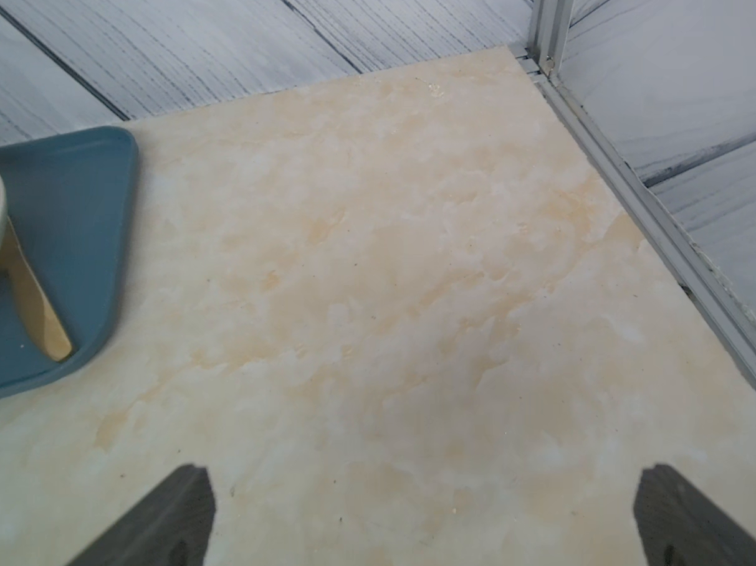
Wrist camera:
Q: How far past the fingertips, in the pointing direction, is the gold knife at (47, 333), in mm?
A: 135mm
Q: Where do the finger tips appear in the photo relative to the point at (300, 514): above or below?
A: above
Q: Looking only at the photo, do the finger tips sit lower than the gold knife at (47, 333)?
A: yes
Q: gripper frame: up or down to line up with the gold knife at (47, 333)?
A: down
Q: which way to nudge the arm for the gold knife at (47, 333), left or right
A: left
